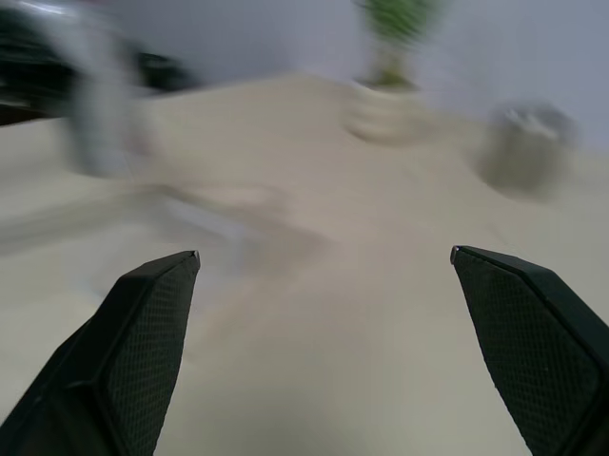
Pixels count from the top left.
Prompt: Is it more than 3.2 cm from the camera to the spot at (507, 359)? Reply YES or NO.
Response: YES

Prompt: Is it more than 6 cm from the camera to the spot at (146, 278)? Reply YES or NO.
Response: YES

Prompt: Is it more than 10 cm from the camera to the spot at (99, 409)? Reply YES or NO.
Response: NO

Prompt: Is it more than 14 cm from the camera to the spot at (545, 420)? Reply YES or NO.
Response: NO

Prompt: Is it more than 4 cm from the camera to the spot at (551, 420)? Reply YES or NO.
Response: YES

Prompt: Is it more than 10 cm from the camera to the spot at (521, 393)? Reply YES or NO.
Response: NO

